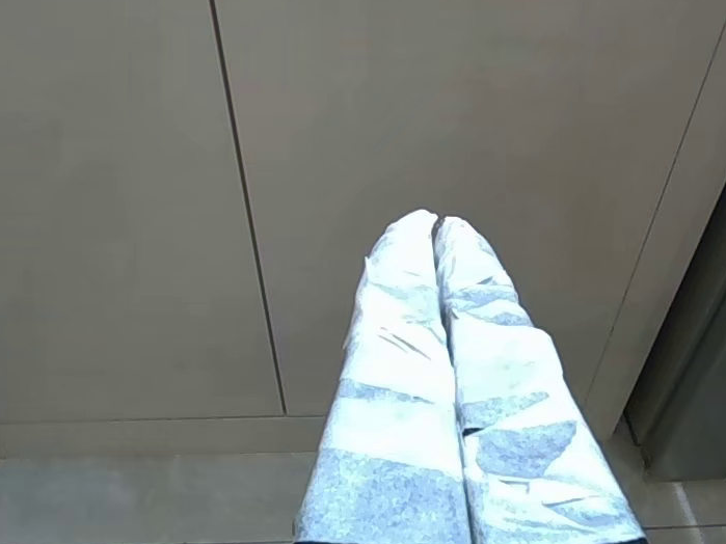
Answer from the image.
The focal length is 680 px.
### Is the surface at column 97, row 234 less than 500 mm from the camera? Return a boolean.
false

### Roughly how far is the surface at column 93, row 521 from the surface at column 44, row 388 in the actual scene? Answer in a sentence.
Measured point to point, the surface at column 93, row 521 and the surface at column 44, row 388 are 252 mm apart.

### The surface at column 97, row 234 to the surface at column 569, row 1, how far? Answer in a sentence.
Measured point to point, the surface at column 97, row 234 and the surface at column 569, row 1 are 571 mm apart.

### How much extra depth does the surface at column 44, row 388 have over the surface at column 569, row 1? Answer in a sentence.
The difference in camera distance, the surface at column 44, row 388 minus the surface at column 569, row 1, is 436 mm.

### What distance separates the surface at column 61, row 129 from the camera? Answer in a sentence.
The scene depth at the surface at column 61, row 129 is 693 mm.

